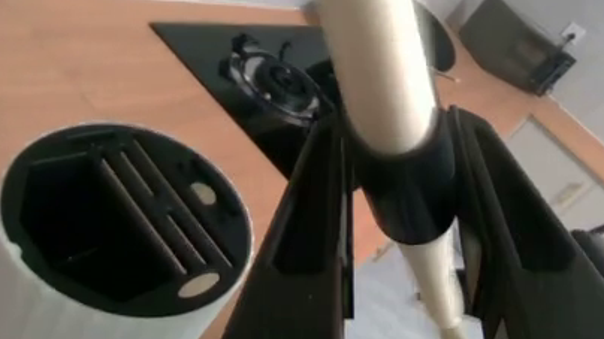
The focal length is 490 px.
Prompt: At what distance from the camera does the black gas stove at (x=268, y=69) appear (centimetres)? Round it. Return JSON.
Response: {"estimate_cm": 81}

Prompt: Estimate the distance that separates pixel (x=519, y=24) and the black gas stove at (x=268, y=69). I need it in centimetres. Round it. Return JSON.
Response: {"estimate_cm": 107}

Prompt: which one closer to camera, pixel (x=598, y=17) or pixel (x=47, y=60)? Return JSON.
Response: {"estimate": "pixel (x=47, y=60)"}

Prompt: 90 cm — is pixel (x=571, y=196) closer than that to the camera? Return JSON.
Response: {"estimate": false}

